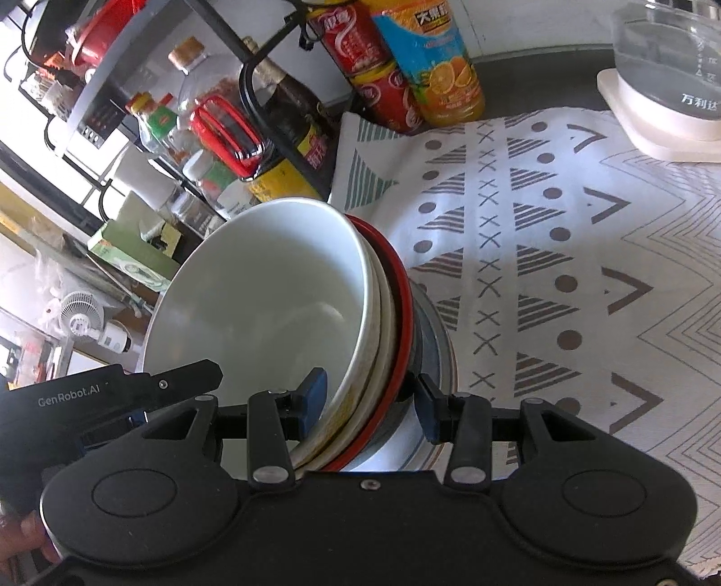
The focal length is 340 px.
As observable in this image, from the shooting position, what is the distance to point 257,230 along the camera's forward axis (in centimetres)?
17.5

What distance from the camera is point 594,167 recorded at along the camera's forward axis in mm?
238

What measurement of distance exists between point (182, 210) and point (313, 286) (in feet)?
1.069

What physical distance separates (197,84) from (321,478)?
0.331 metres

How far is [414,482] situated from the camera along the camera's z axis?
5.5 cm

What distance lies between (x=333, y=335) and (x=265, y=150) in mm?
212

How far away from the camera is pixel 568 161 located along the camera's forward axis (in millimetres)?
255

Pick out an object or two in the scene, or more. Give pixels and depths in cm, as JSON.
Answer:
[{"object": "red can", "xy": [370, 77], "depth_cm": 32.0}, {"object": "patterned cloth", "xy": [563, 253], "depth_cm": 22.6}]

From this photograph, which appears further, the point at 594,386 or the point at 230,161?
the point at 230,161

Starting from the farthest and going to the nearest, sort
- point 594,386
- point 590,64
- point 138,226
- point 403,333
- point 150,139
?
1. point 138,226
2. point 150,139
3. point 590,64
4. point 594,386
5. point 403,333

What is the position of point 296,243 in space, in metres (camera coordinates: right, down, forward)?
(-0.038, -0.029, 0.173)

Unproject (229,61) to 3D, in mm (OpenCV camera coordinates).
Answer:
(-133, -224, 239)

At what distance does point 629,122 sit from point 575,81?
0.111 meters

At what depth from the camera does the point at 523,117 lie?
0.298m

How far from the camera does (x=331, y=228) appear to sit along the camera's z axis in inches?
5.77

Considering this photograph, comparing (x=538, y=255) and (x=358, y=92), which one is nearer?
(x=538, y=255)

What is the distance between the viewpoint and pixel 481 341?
0.229 metres

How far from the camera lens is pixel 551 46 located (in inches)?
11.00
